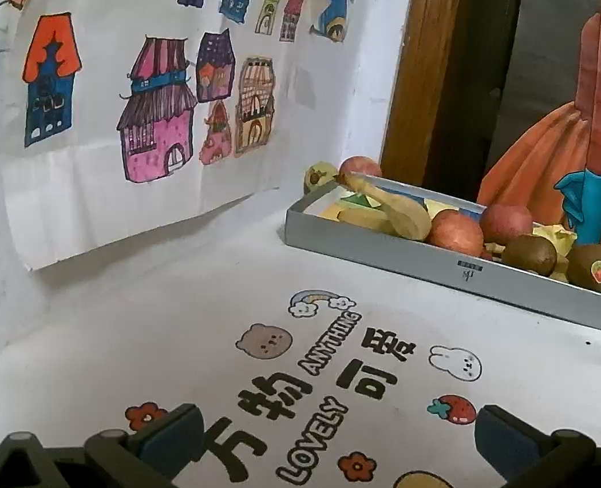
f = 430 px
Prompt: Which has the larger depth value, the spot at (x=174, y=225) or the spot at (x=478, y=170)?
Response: the spot at (x=478, y=170)

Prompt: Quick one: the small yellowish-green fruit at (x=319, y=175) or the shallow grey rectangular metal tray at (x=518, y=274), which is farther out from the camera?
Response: the small yellowish-green fruit

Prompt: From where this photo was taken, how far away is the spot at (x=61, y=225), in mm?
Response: approximately 241 mm

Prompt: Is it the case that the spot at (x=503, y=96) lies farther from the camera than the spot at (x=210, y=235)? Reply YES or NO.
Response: YES

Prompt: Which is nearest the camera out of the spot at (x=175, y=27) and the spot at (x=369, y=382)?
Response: the spot at (x=369, y=382)

